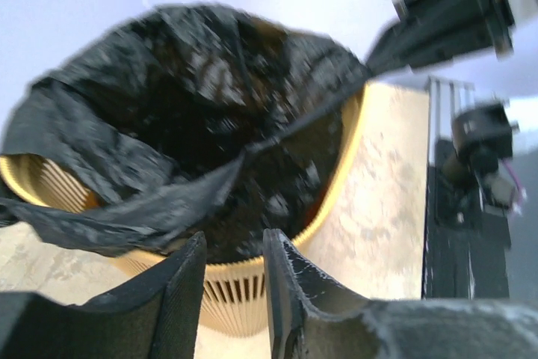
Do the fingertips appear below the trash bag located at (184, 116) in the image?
Yes.

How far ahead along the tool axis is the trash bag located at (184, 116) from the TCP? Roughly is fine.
21 cm from the fingertips.

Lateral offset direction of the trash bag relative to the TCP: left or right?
My answer: left.

